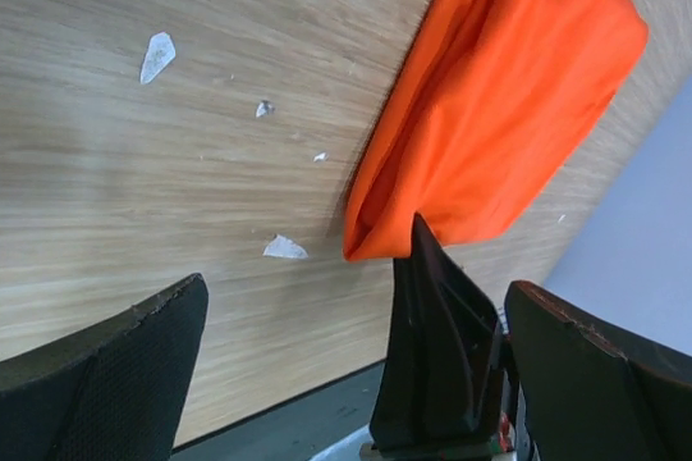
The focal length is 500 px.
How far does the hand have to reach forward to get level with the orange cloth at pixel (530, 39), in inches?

5.9 in more.

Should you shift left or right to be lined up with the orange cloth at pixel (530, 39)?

Right, as far as I can tell.

